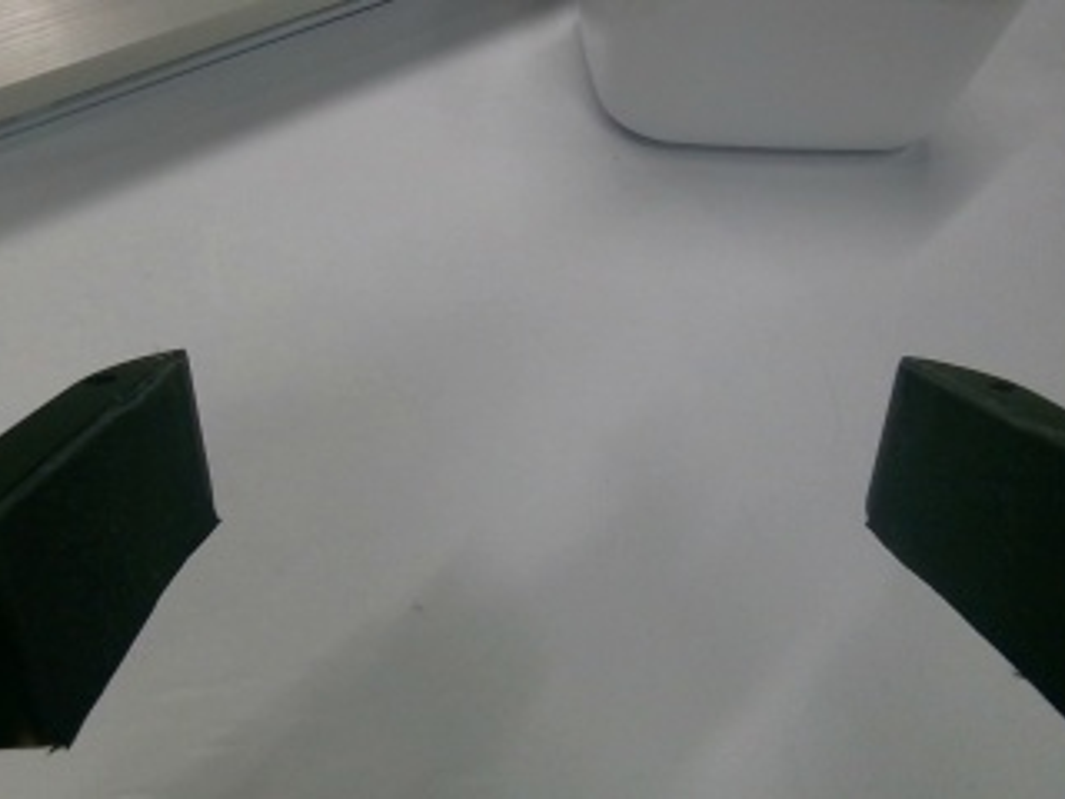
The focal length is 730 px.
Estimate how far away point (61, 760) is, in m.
0.12
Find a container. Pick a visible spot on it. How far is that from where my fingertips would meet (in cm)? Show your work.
Where the fingertips would meet: pixel (554, 412), depth ≈ 11.2 cm
Container: pixel (783, 64), depth ≈ 20.4 cm
Ahead = object depth − fingertip depth = 20.4 − 11.2 = 9.2 cm
Right of the fingertips ≈ 7.3 cm
Down from the fingertips ≈ -9.7 cm
Distance = √(ahead² + right² + down²) = √(9.2² + 7.3² + (-9.7)²) = 15.2 cm
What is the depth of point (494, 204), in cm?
21.4
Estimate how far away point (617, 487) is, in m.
0.16
